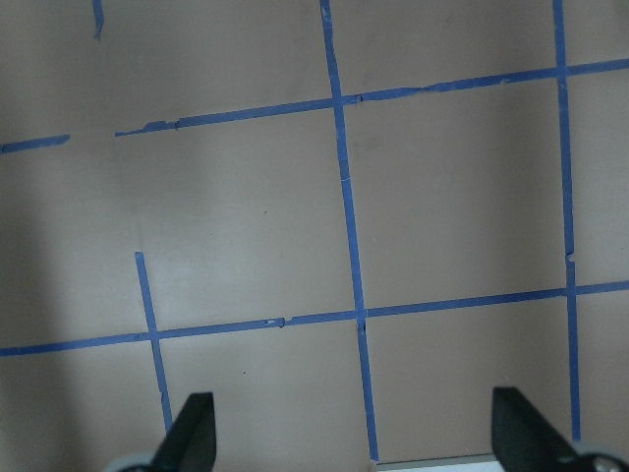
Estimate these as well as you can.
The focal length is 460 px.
viewer distance to the spot at pixel x=158, y=296: 54 cm
closest to lens, the spot at pixel x=332, y=407 or the spot at pixel x=182, y=458: The spot at pixel x=182, y=458
estimated depth of the spot at pixel x=254, y=235: 52 cm
nearest to cam (the spot at pixel x=570, y=35|the spot at pixel x=93, y=432): The spot at pixel x=570, y=35
the spot at pixel x=281, y=422 distance to camera: 55 cm
